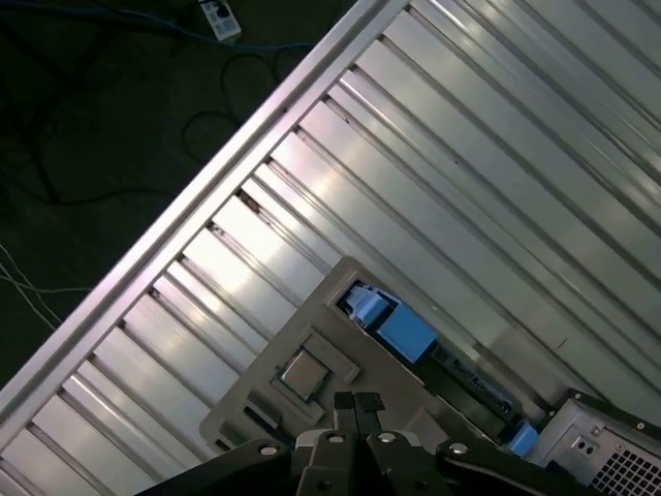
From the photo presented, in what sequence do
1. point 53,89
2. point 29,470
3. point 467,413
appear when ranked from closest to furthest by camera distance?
point 467,413 < point 29,470 < point 53,89

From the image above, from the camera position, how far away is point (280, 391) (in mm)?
355

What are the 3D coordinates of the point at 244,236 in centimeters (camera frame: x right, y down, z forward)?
(-7.7, -1.5, 37.7)

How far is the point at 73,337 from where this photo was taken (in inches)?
14.52

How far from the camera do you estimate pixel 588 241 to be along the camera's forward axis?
0.388 metres

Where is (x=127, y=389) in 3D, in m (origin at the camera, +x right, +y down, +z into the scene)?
(-0.182, 0.124, 0.369)

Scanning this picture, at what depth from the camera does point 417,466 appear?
0.100 metres

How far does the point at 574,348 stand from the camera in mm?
383

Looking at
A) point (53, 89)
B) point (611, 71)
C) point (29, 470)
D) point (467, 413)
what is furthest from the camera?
point (53, 89)

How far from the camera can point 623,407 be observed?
38.3 centimetres

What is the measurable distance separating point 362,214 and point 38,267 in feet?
3.915

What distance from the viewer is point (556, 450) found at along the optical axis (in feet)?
1.172

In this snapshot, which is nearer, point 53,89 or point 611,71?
point 611,71

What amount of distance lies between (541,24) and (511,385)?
0.350 meters

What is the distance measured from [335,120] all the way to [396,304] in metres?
0.224

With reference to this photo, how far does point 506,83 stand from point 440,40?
76mm

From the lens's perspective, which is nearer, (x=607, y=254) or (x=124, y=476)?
(x=124, y=476)

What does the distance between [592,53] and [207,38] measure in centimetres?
112.3

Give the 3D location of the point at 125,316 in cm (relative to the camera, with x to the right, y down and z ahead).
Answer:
(-18.4, 5.8, 37.0)

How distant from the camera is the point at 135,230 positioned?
1.197 meters

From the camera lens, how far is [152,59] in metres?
1.208

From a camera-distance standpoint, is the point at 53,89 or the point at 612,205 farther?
the point at 53,89

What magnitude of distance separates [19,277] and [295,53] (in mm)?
1050
